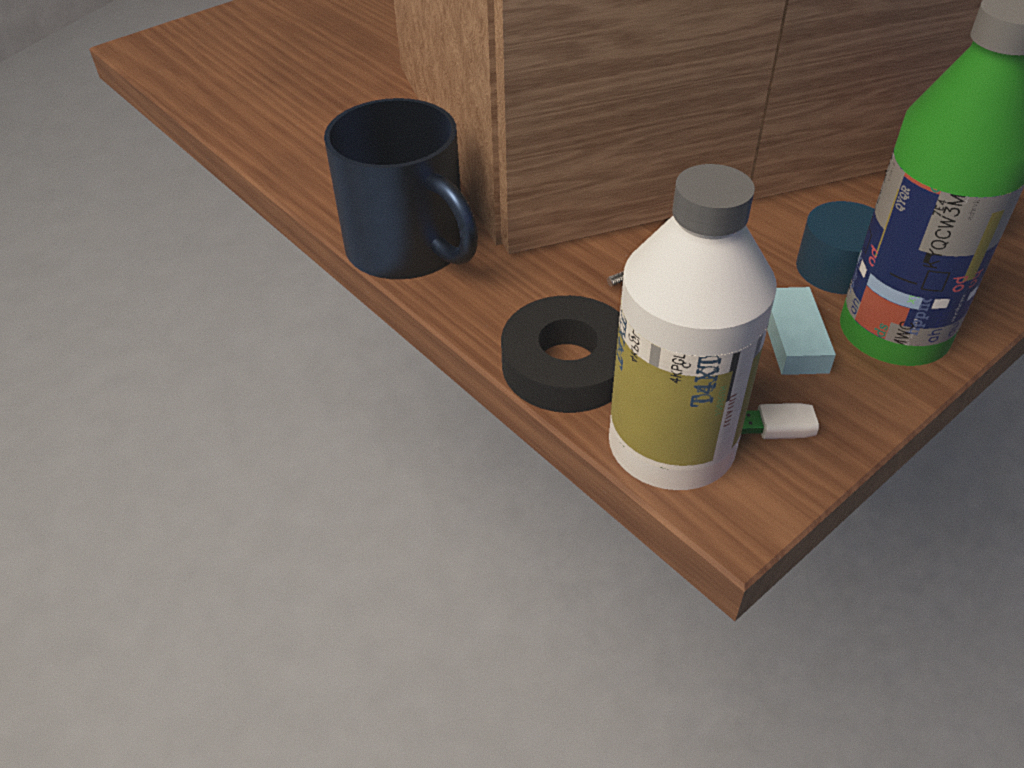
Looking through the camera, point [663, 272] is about 36.6 centimeters away.
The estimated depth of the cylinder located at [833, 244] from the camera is 51.9 centimeters.
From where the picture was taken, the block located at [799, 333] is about 49.3 centimeters away.
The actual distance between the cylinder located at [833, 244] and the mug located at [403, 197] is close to 24.5 centimeters.
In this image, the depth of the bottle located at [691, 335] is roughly 36.7 centimeters.
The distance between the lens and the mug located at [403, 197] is 51.1 centimeters.
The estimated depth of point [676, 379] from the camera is 38.6 centimeters.
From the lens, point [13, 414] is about 165.4 centimeters away.
